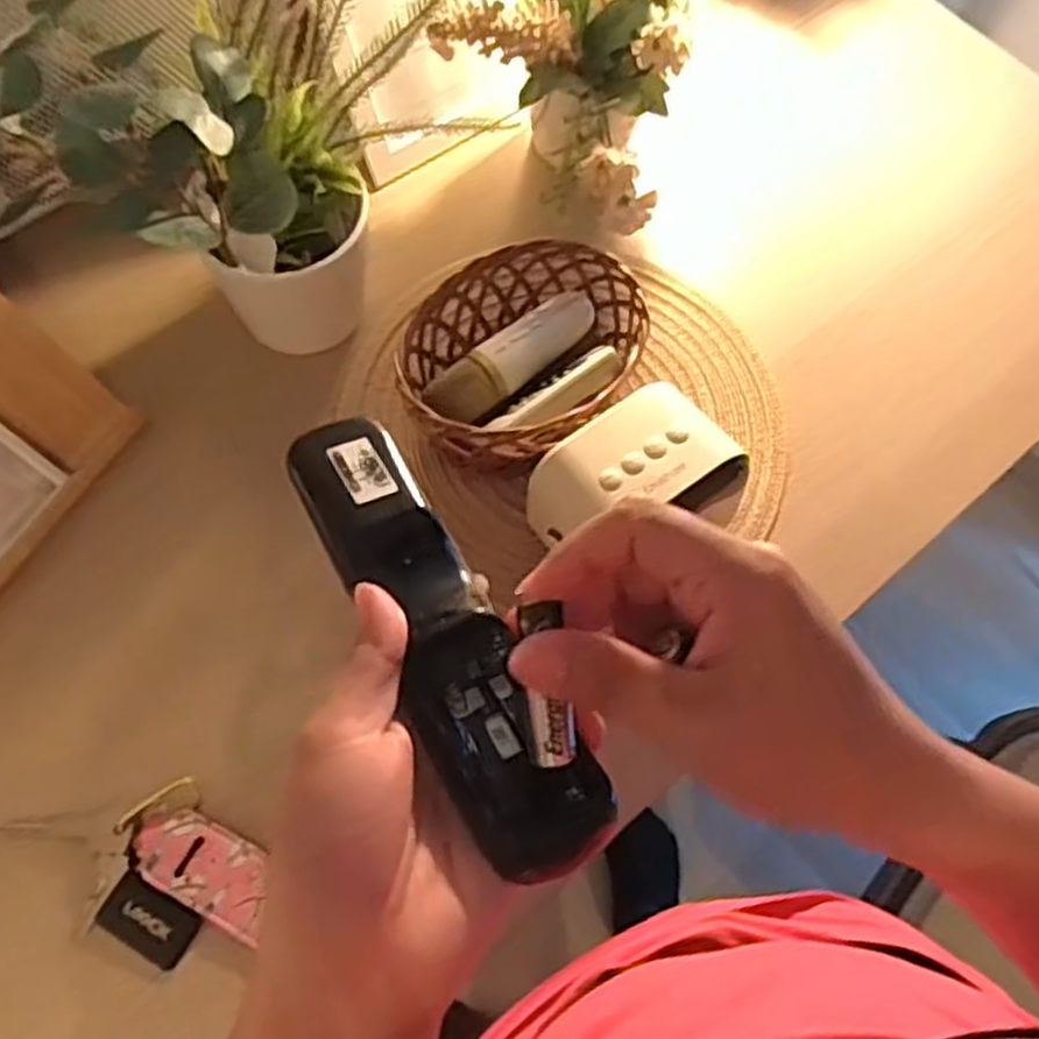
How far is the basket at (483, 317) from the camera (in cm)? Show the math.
Edge pixels: (424, 430), (625, 265)
Physical size ~ 16.2 cm
Size in pixels = sqrt((625 - 424)**2 + (430 - 265)**2) = 260 px
Focal length ~ 920 px
Distance = focal length * physical size / size in pixels = 920 * 16.2 / 260 = 57.3 cm
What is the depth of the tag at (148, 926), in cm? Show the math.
Edge pixels: (107, 895), (188, 949)
Physical size ~ 5.1 cm
Size in pixels = sqrt((188 - 107)**2 + (949 - 895)**2) = 97 px
Distance = focal length * physical size / size in pixels = 920 * 5.1 / 97 = 48.4 cm
